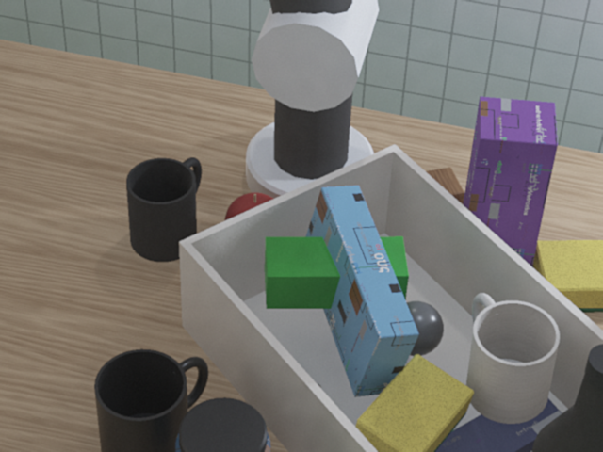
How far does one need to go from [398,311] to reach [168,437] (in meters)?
0.232

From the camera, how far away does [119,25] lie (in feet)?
6.325

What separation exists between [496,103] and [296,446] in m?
0.394

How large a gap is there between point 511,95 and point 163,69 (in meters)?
0.483

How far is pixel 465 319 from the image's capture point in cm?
143.8

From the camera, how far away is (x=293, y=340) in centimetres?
141.0

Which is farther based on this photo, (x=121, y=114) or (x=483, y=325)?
(x=121, y=114)

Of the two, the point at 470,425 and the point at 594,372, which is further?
the point at 470,425

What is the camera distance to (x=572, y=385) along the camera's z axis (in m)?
1.337

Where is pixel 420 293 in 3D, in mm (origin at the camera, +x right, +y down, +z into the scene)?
(124, 70, 1462)

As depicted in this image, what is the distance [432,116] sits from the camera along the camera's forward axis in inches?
74.60

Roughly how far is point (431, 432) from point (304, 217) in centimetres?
28.9

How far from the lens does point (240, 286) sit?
4.684 ft

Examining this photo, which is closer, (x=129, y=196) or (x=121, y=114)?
(x=129, y=196)

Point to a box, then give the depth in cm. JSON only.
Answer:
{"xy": [363, 293], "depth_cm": 125.4}

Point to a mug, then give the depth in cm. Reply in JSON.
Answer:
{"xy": [512, 343], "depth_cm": 132.0}

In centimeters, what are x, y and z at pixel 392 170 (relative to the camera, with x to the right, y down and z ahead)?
(9.4, -5.7, 146.1)

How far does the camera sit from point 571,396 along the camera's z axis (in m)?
1.346

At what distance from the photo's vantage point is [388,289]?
126.3 cm
